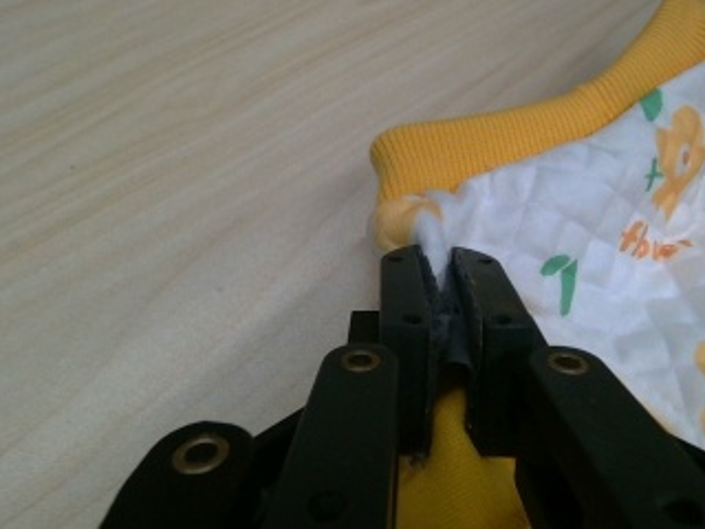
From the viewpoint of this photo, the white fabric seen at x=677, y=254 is 0.115 m away.
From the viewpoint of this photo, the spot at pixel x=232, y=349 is 0.134 m away.
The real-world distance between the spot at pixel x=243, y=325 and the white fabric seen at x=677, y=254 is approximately 0.117 m.
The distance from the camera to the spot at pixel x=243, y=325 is 0.137 m.
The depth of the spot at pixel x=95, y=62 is 0.172 m.
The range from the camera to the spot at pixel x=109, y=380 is 0.130 m.
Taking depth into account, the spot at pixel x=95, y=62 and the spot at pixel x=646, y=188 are 0.178 m apart.
